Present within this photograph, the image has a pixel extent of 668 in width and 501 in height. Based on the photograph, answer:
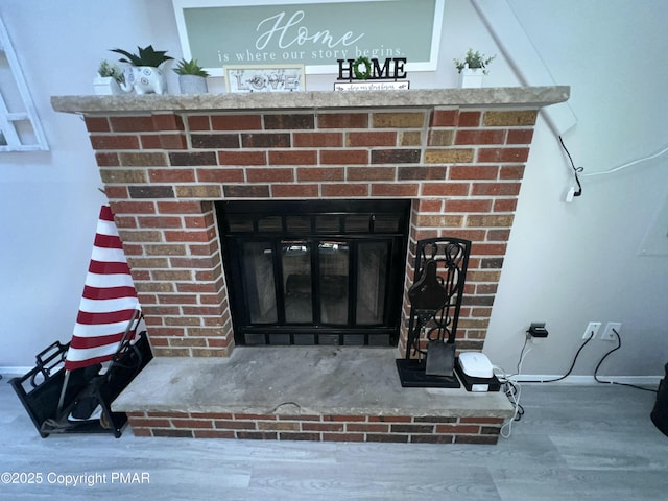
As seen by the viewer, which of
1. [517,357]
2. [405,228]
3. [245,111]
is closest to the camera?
[245,111]

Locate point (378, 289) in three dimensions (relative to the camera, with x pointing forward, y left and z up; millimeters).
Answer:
(1528, -238, -210)

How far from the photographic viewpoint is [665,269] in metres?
1.47

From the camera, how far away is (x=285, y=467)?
1274 mm

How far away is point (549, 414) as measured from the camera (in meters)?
1.51

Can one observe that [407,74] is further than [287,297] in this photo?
No

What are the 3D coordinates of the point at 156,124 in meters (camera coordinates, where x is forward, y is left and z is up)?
(1.11, 0.69, 0.49)

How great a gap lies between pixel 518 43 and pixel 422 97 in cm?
59

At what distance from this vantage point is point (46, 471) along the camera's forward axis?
1264 mm

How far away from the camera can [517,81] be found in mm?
1225

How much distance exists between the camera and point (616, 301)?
154 cm

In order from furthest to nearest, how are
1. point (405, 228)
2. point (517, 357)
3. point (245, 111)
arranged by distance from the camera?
point (517, 357), point (405, 228), point (245, 111)

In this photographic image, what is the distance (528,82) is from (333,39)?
0.84 metres

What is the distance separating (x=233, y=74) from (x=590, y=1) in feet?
4.68

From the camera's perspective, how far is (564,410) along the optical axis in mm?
1535

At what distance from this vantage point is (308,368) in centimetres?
143

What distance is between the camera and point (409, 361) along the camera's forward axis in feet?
4.65

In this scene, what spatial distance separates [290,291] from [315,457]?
0.78 meters

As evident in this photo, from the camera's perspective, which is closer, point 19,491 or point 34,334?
point 19,491

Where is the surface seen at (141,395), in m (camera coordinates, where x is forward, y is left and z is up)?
(1.29, 0.87, -0.66)

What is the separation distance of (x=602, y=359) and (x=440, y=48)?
190cm

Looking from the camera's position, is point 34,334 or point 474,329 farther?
point 34,334

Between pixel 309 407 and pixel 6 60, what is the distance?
1989 mm
